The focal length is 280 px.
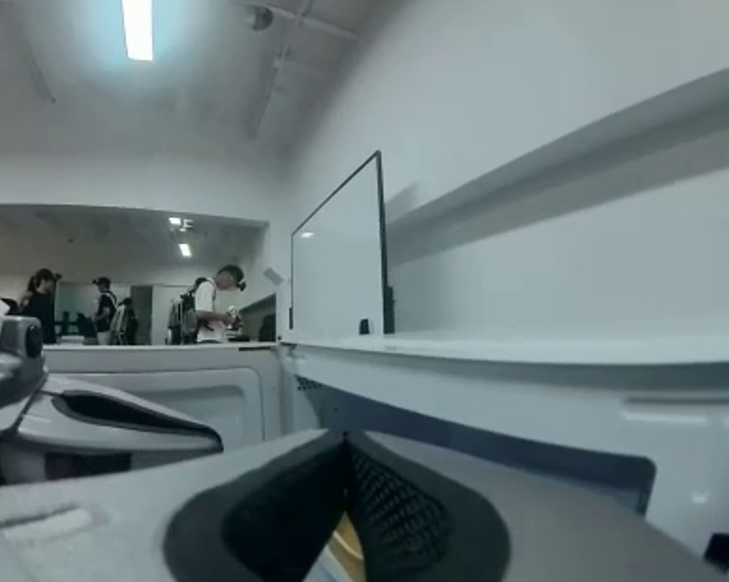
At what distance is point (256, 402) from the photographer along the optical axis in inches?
10.46

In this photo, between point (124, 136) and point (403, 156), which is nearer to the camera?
point (403, 156)

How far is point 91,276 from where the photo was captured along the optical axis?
333.7 centimetres

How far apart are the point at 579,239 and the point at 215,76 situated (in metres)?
2.98

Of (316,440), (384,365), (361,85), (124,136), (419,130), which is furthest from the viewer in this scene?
(124,136)

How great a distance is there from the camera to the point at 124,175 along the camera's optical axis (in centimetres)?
211.6

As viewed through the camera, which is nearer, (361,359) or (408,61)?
(361,359)

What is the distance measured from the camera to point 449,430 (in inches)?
16.78

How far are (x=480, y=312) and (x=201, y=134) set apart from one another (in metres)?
3.14

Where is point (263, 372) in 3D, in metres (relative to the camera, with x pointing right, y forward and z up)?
(-0.102, 0.273, -0.084)

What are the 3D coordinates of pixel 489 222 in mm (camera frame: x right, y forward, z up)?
(472, 1017, 257)

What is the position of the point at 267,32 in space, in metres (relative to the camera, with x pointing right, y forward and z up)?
(-0.716, 1.669, 2.003)

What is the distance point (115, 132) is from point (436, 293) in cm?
334.0

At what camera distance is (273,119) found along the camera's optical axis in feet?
8.47

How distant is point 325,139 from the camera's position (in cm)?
207.0

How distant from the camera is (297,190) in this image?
2.60 meters

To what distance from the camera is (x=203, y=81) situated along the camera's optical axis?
80.92 inches

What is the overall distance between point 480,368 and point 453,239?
112.8 centimetres

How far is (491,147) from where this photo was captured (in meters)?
0.84

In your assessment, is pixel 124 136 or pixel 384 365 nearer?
pixel 384 365

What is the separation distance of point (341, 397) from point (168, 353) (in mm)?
195

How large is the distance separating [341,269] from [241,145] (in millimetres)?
2371

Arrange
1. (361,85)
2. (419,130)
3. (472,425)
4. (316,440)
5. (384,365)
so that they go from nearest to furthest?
1. (316,440)
2. (472,425)
3. (384,365)
4. (419,130)
5. (361,85)
